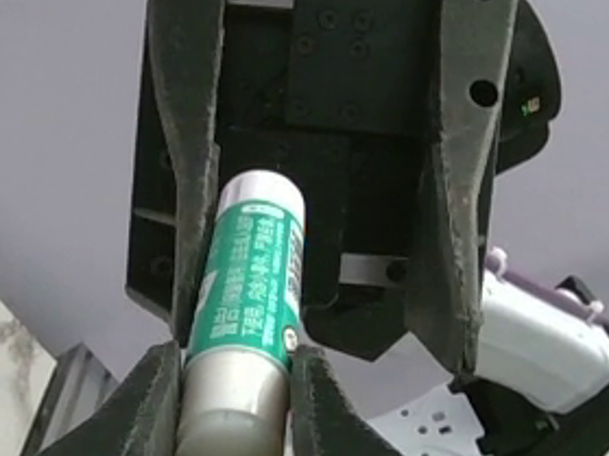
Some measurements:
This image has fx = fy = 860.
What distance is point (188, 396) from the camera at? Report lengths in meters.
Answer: Roughly 0.115 m from the viewpoint.
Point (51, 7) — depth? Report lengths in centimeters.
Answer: I'd say 72.0 cm.
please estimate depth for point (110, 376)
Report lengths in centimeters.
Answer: Close to 87.0 cm.
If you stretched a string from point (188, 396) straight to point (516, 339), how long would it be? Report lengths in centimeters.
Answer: My estimate is 37.5 cm.
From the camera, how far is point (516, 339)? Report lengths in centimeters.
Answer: Approximately 46.5 cm.
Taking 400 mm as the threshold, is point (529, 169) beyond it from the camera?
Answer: yes
